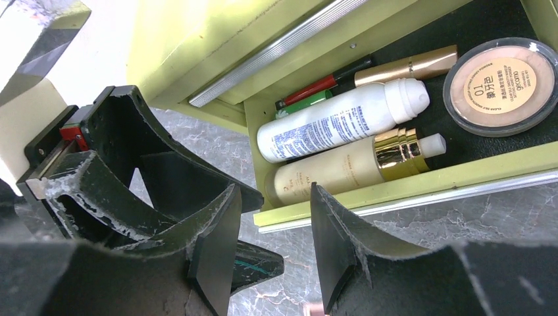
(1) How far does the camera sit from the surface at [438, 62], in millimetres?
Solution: 214 millimetres.
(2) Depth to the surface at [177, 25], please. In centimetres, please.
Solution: Its depth is about 18.3 centimetres.
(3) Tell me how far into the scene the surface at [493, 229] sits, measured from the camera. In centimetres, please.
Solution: Estimated at 20.4 centimetres.
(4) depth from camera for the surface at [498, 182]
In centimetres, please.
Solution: About 15.8 centimetres from the camera.
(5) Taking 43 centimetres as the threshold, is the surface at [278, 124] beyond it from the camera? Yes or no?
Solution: No.
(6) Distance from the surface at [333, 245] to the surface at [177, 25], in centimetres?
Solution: Just about 17.1 centimetres.
